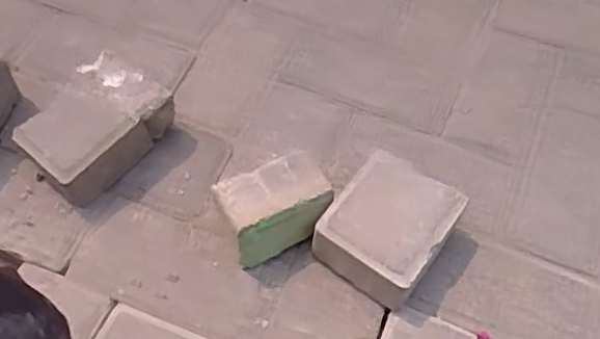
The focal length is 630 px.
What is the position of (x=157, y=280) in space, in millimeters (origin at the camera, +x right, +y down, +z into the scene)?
(-143, 111, 628)

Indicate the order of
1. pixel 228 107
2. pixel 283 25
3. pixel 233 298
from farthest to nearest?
pixel 283 25 → pixel 228 107 → pixel 233 298

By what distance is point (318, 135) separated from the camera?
0.732m

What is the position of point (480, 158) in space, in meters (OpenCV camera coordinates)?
(0.208, -0.013, 0.722)

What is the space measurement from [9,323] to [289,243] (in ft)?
1.293

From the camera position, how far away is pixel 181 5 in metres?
0.841

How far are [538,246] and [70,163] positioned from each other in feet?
1.625

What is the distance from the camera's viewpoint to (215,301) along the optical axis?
61.9 centimetres

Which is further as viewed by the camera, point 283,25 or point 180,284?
point 283,25

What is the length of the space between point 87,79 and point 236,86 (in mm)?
179

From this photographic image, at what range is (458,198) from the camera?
612 mm

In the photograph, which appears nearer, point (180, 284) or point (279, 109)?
point (180, 284)

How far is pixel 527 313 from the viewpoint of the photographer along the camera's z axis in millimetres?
627

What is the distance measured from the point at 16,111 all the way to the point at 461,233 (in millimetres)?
530

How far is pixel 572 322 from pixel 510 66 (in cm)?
34.8

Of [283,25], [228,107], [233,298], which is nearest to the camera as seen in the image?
[233,298]

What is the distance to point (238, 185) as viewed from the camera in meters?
0.604

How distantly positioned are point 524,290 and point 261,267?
27.1cm

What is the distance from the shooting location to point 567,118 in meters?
0.784

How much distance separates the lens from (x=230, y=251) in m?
0.644

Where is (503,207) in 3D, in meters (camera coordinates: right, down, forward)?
(0.226, 0.042, 0.694)

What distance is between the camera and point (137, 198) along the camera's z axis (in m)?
0.679

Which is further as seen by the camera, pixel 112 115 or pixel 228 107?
pixel 228 107
